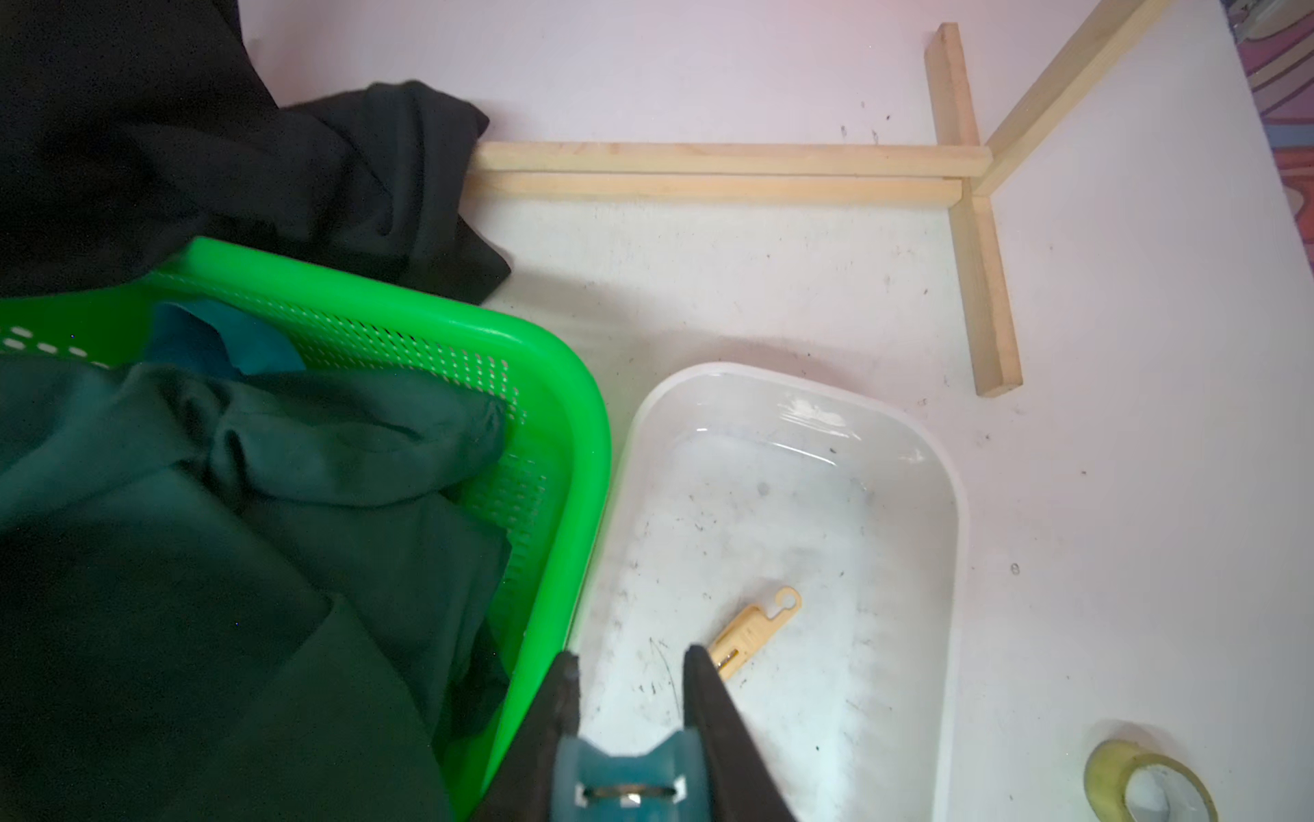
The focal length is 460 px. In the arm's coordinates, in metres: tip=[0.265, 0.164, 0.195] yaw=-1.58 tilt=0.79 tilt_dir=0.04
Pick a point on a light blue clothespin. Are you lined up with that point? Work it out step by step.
Light blue clothespin: pixel (625, 777)
Going straight down, the gripper lands at: (652, 610)
Error right in the image ≈ 0.000 m
Error up in the image ≈ -0.008 m
Image right, in the arm's axes = (cos(yaw), sin(yaw)) = (cos(-1.58), sin(-1.58)) = (-0.009, -1.000)
Image up, in the arm's axes = (-sin(yaw), cos(yaw)) = (1.000, -0.009)
Move = error right × image right + error up × image up = 0.000 × (-0.009, -1.000) + (-0.008) × (1.000, -0.009) = (-0.008, 0.000) m
Goal = tip + move = (0.265, 0.164) + (-0.008, 0.000) = (0.257, 0.164) m
Length of the move = √((-0.008)² + 0.000²) = 0.008 m
Lined up (within 0.02 m)? 0.008 < 0.02, so yes
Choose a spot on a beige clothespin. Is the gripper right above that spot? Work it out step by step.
Beige clothespin: pixel (753, 628)
Going straight down, the gripper lands at: (652, 610)
Error right in the image ≈ 0.057 m
Error up in the image ≈ -0.007 m
Image right, in the arm's axes = (cos(yaw), sin(yaw)) = (cos(-1.58), sin(-1.58)) = (-0.009, -1.000)
Image up, in the arm's axes = (-sin(yaw), cos(yaw)) = (1.000, -0.009)
Move = error right × image right + error up × image up = 0.057 × (-0.009, -1.000) + (-0.007) × (1.000, -0.009) = (-0.008, -0.057) m
Goal = tip + move = (0.265, 0.164) + (-0.008, -0.057) = (0.257, 0.107) m
Length of the move = √((-0.008)² + (-0.057)²) = 0.058 m
Lined up (within 0.02 m)? 0.058 ≥ 0.02, so no
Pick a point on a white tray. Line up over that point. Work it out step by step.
White tray: pixel (944, 483)
Going straight down, the gripper lands at: (652, 610)
Error right in the image ≈ 0.147 m
Error up in the image ≈ 0.059 m
Image right, in the arm's axes = (cos(yaw), sin(yaw)) = (cos(-1.58), sin(-1.58)) = (-0.009, -1.000)
Image up, in the arm's axes = (-sin(yaw), cos(yaw)) = (1.000, -0.009)
Move = error right × image right + error up × image up = 0.147 × (-0.009, -1.000) + 0.059 × (1.000, -0.009) = (0.058, -0.148) m
Goal = tip + move = (0.265, 0.164) + (0.058, -0.148) = (0.323, 0.016) m
Length of the move = √(0.058² + (-0.148)²) = 0.159 m
Lined up already (within 0.02 m)? 0.159 ≥ 0.02, so no
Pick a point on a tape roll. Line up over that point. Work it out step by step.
Tape roll: pixel (1145, 783)
Going straight down, the gripper lands at: (652, 610)
Error right in the image ≈ 0.245 m
Error up in the image ≈ -0.071 m
Image right, in the arm's axes = (cos(yaw), sin(yaw)) = (cos(-1.58), sin(-1.58)) = (-0.009, -1.000)
Image up, in the arm's axes = (-sin(yaw), cos(yaw)) = (1.000, -0.009)
Move = error right × image right + error up × image up = 0.245 × (-0.009, -1.000) + (-0.071) × (1.000, -0.009) = (-0.073, -0.244) m
Goal = tip + move = (0.265, 0.164) + (-0.073, -0.244) = (0.192, -0.080) m
Length of the move = √((-0.073)² + (-0.244)²) = 0.255 m
Lined up already (within 0.02 m)? 0.255 ≥ 0.02, so no
